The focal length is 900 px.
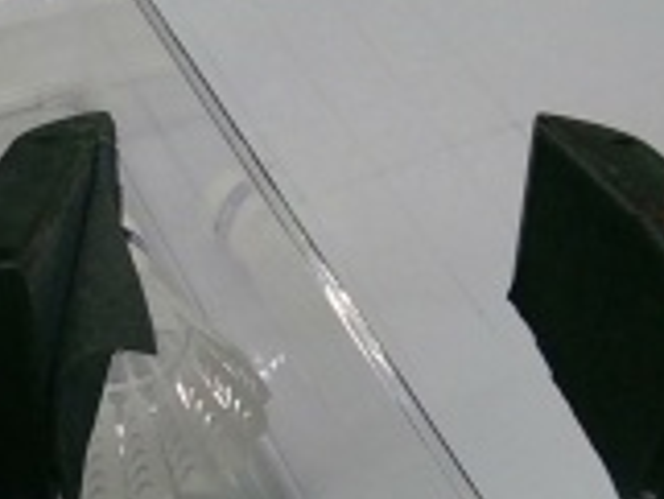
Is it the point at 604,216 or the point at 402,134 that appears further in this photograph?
the point at 402,134

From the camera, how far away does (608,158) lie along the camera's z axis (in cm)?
10.1

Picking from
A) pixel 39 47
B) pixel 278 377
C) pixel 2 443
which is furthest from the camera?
pixel 39 47

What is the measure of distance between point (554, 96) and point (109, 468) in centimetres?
21.7

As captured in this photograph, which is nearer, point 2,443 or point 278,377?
point 2,443

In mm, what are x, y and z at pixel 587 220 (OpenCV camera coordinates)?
(27, -3, 99)

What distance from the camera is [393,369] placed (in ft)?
0.81

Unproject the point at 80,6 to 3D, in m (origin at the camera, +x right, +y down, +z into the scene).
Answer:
(-0.093, -0.090, 0.325)

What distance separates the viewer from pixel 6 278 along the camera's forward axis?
0.08 m

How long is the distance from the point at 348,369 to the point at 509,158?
0.353 feet

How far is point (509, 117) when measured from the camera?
331 mm

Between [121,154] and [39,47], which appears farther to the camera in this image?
[39,47]

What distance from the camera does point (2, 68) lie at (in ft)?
0.98

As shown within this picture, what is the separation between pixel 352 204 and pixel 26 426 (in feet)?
0.71

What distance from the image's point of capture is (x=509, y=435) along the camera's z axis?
25.5 cm

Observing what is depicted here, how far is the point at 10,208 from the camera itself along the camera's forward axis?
0.284 ft

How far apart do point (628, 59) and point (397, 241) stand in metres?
0.14

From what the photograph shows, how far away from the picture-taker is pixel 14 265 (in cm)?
7.7

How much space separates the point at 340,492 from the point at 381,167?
0.12m

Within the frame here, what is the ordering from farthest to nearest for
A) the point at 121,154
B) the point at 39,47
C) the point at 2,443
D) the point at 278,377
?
the point at 39,47, the point at 121,154, the point at 278,377, the point at 2,443

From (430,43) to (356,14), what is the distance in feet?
0.10

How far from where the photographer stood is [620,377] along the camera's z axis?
0.09m

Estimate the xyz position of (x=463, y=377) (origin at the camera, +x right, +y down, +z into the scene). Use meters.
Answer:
(0.038, 0.037, 0.263)
